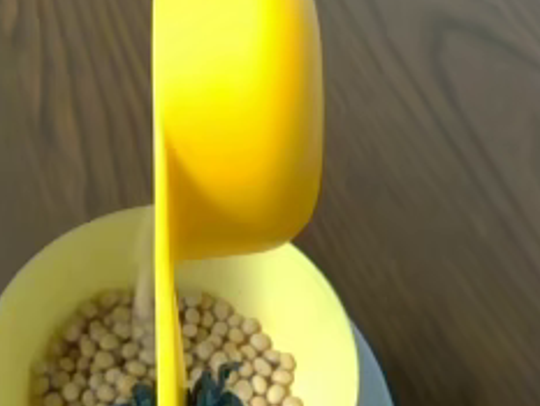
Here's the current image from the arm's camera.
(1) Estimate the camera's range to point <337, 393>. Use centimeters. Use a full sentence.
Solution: The camera sees point <337, 393> at a depth of 24.7cm.
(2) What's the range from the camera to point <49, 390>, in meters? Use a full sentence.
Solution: The z-distance from the camera to point <49, 390> is 0.261m.
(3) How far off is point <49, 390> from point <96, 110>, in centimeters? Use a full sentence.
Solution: The distance from point <96, 110> to point <49, 390> is 19.5cm.
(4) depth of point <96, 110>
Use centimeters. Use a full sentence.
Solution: In camera coordinates, point <96, 110> has a depth of 41.4cm.
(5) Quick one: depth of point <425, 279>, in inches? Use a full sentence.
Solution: From the lens, point <425, 279> is about 14.3in away.
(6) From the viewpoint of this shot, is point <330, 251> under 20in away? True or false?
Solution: true
